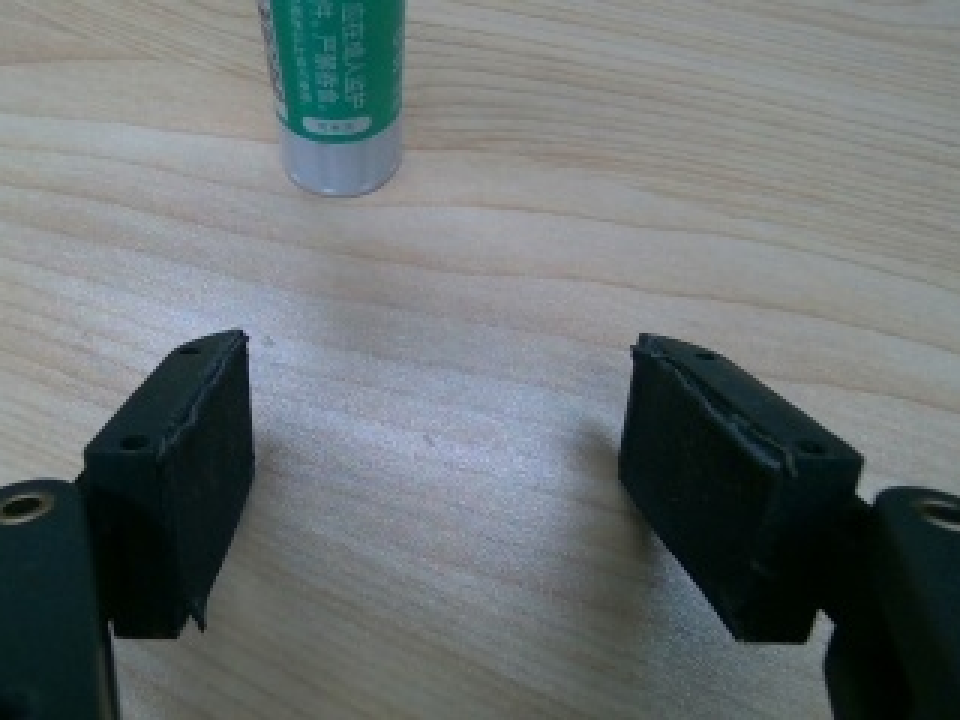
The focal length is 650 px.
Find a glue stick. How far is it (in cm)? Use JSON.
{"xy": [337, 37], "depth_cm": 10.3}
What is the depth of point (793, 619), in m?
0.07
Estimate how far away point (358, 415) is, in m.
0.11
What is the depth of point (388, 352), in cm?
11.6
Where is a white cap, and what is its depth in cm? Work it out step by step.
Pixel: (337, 169)
Edges: (284, 162), (401, 156)
Size in pixels = √((401 - 284)² + (162 - 156)²) = 117 px
Actual size ≈ 2.3 cm
Distance = focal length · actual size / size in pixels = 650 · 2.3 / 117 = 12.8 cm
